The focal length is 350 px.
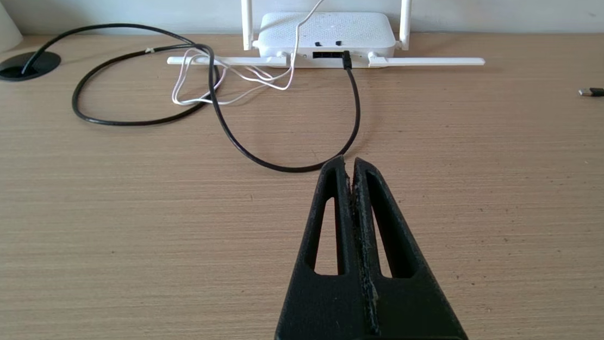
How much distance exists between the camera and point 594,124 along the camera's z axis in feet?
1.397

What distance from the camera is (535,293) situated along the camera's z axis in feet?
0.956

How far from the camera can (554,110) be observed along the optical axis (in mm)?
449

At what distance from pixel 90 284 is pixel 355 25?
488mm

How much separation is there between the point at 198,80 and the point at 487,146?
0.400 m

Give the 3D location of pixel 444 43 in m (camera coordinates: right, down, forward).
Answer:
(0.232, -0.206, 0.573)

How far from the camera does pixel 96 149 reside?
437mm

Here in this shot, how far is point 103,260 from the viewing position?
0.334 meters

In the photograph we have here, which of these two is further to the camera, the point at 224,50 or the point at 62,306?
the point at 224,50

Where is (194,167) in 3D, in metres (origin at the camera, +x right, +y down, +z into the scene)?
(-0.121, -0.002, 0.408)

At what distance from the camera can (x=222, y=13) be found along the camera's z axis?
0.619m

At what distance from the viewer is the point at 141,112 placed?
19.08 inches

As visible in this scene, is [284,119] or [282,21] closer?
[284,119]

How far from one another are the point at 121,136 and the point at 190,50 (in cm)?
20.8

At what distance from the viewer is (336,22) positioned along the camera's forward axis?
566 millimetres

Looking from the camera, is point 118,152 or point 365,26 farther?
point 365,26

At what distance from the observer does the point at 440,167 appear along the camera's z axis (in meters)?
0.392

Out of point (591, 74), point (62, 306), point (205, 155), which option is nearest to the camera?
point (62, 306)

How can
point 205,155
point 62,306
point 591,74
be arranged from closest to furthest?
point 62,306 < point 205,155 < point 591,74

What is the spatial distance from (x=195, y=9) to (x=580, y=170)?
0.604m

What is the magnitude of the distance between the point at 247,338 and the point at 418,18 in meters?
0.549

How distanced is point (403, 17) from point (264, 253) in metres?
0.414

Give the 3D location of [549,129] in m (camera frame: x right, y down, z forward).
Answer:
(0.306, -0.050, 0.424)
